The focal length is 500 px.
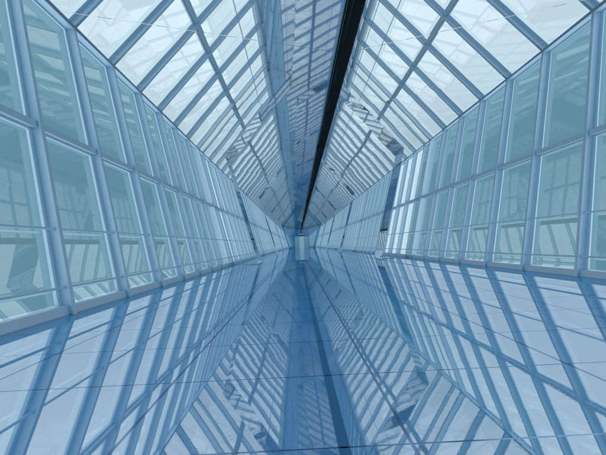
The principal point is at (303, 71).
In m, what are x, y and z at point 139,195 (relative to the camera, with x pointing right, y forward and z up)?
(-3.24, 9.97, -2.48)

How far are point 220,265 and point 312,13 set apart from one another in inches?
506

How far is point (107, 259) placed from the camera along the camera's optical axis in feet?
79.1

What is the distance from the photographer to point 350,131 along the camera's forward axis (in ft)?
48.2

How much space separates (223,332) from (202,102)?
29.6 ft

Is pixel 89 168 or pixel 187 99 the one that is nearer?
pixel 187 99

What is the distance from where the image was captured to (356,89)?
34.2ft

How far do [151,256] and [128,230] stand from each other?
16.2 metres

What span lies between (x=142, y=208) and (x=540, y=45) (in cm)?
884

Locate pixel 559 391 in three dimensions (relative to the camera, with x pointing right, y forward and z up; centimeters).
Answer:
(109, 213, -136)

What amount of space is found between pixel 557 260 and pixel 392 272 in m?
23.1

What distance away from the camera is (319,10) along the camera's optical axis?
6.82 meters

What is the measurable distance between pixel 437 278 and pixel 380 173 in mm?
20567

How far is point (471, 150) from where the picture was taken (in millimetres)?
32973

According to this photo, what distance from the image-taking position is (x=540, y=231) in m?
29.1

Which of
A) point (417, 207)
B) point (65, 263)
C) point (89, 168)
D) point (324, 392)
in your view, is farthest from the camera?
point (417, 207)

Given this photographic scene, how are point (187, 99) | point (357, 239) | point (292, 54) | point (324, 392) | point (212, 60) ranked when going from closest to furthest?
point (324, 392)
point (292, 54)
point (212, 60)
point (187, 99)
point (357, 239)

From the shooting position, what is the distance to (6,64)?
36779mm

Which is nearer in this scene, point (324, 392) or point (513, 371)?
point (324, 392)

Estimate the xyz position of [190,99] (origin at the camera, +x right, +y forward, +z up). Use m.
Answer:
(-2.84, 12.64, -0.71)

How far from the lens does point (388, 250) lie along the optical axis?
1958cm

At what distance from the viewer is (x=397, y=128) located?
1601 centimetres

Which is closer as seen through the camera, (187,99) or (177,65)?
(177,65)
